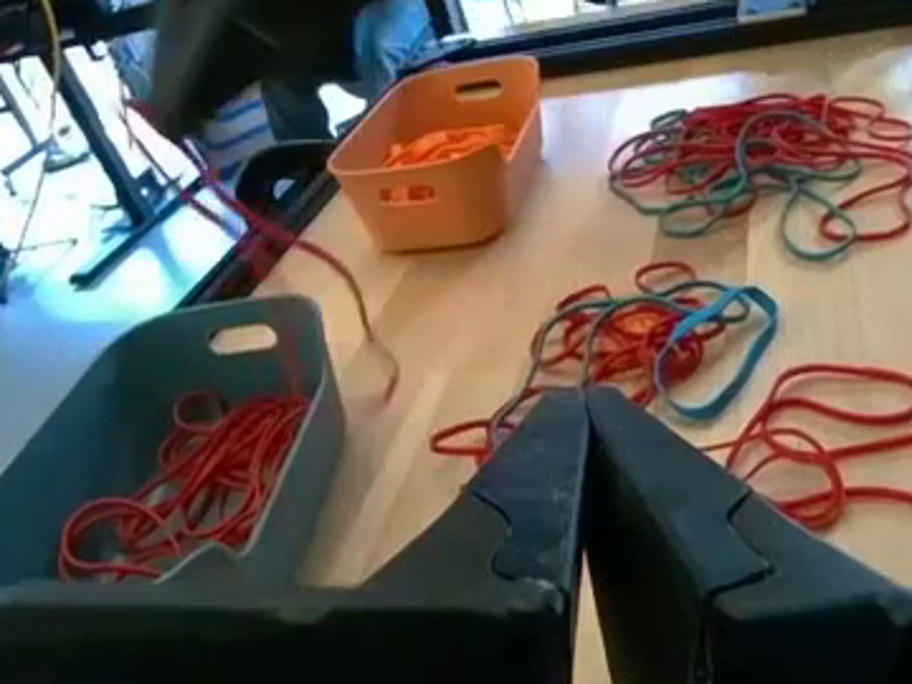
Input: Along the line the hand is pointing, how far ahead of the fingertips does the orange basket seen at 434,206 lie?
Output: 13.6 in
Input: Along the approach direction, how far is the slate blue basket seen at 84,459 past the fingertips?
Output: 7.6 in
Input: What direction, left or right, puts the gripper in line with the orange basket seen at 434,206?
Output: Left
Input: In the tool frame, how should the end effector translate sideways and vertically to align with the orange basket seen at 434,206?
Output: Left by 2.1 in, down by 2.4 in
